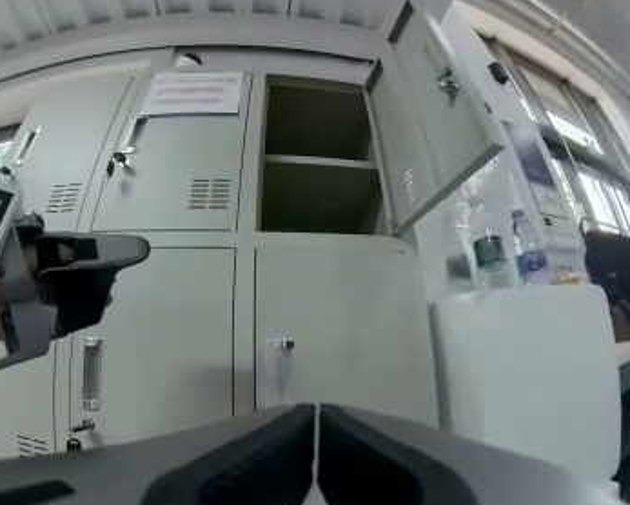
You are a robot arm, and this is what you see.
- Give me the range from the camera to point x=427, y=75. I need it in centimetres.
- ~40.5cm
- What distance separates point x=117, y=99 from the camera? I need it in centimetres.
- ~50.8cm
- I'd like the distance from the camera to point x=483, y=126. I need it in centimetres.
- ~28.5cm
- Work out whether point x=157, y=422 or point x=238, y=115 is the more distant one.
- point x=238, y=115
